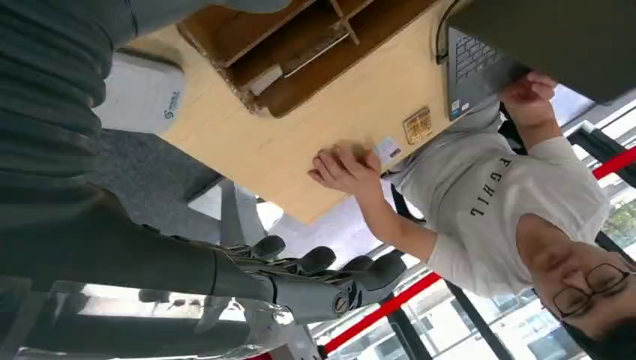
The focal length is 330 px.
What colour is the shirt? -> The shirt is white.
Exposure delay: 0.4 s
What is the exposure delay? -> The exposure delay is 0.4 s.
Taking the point at (142, 93) as the reference, how far behind it is pixel (339, 126) in depth? -> Around 0.222 m
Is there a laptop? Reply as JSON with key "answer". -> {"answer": "yes"}
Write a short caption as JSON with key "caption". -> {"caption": "A person sits at a desk near a robot arm, seen at a tilted angle"}
